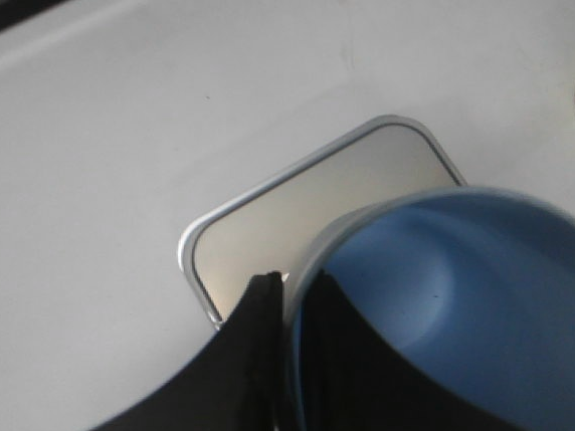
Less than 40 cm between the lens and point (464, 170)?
yes
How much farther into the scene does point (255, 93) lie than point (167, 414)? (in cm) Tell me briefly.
Point (255, 93) sits 22.6 cm further back.
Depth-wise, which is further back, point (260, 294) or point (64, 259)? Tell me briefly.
point (64, 259)
